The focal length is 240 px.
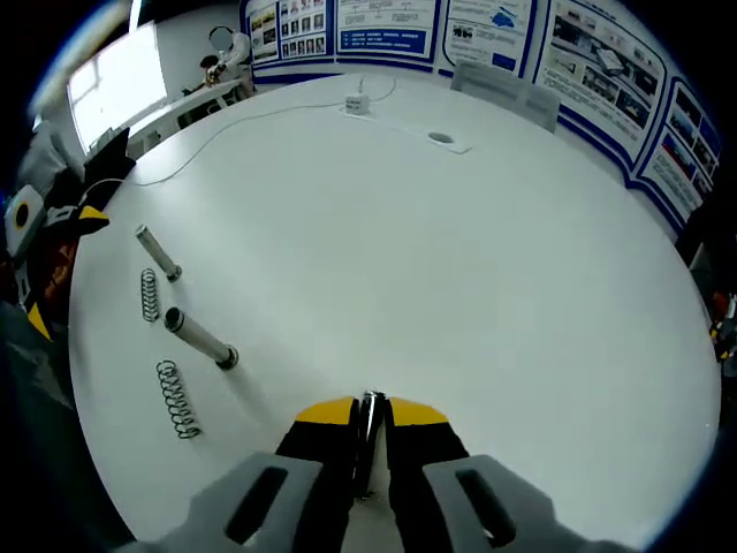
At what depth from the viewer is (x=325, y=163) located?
0.254 m

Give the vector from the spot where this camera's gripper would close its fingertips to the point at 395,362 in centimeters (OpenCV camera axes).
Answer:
(0.9, -1.6, 0.9)

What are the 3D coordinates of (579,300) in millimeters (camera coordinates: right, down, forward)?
(190, 15, 163)

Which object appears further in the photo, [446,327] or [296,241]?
[296,241]

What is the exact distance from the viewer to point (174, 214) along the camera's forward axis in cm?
20.7

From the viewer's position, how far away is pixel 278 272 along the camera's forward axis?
16.6 centimetres

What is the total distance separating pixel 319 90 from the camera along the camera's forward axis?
0.520 metres

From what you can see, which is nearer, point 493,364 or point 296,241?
point 493,364

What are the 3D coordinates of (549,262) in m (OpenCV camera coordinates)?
(0.168, -0.021, 0.185)

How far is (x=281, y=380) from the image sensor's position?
12.5cm

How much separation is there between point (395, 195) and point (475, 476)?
0.222 m

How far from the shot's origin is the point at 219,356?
11.5 centimetres

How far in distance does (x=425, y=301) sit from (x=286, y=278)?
9.7cm

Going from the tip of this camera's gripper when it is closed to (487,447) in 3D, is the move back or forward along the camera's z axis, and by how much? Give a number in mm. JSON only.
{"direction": "back", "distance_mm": 21}

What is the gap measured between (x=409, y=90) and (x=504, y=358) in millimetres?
748

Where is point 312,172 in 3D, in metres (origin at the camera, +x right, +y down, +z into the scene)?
(-0.066, -0.123, 0.242)

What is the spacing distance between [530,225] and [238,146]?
0.417 meters

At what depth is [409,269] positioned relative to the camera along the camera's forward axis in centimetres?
17.2

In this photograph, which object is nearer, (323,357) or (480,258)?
(323,357)

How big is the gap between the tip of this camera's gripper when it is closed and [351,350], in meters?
0.031

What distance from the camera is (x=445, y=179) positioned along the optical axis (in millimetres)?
245

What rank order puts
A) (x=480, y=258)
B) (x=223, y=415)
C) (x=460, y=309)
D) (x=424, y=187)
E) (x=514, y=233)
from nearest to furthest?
1. (x=223, y=415)
2. (x=460, y=309)
3. (x=480, y=258)
4. (x=514, y=233)
5. (x=424, y=187)

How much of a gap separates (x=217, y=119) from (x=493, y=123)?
0.697 metres

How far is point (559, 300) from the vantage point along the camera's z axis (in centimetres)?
16.2

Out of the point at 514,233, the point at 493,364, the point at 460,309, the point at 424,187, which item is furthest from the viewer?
the point at 424,187

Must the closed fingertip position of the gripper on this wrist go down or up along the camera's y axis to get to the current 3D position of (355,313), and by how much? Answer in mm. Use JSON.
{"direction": "up", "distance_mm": 43}

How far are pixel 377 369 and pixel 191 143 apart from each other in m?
0.566
